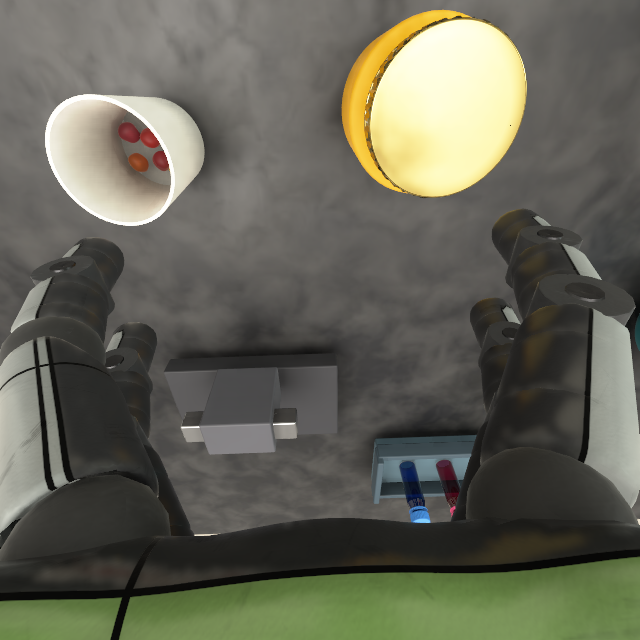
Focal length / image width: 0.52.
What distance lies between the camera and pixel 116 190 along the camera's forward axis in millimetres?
235

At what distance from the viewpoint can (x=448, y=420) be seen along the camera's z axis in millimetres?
456

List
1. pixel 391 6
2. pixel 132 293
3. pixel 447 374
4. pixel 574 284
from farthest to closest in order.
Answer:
pixel 447 374 → pixel 132 293 → pixel 391 6 → pixel 574 284

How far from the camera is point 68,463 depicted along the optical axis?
45 mm

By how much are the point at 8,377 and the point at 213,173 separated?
25.2cm

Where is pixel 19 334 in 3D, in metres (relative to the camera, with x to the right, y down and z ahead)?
(-0.062, 0.003, 0.072)

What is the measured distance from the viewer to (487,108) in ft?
0.55

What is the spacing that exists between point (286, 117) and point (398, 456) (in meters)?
0.38

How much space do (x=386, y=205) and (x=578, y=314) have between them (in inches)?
9.73

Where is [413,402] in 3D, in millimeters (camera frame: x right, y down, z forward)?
(118, 104, 435)

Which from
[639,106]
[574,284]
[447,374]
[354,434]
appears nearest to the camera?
[574,284]

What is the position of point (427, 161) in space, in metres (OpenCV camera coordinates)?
(0.056, -0.083, 0.181)

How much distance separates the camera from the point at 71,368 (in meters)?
0.06

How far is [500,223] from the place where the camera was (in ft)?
0.39

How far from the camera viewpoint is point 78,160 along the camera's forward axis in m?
0.21

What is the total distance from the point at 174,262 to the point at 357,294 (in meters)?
0.18

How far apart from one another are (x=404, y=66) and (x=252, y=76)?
13.2cm

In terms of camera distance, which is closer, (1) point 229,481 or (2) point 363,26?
(2) point 363,26

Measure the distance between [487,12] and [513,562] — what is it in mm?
308

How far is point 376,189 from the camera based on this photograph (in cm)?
28.6

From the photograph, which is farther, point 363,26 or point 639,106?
point 639,106

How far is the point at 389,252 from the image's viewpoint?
318 millimetres

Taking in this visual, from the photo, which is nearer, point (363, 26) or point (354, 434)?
point (363, 26)
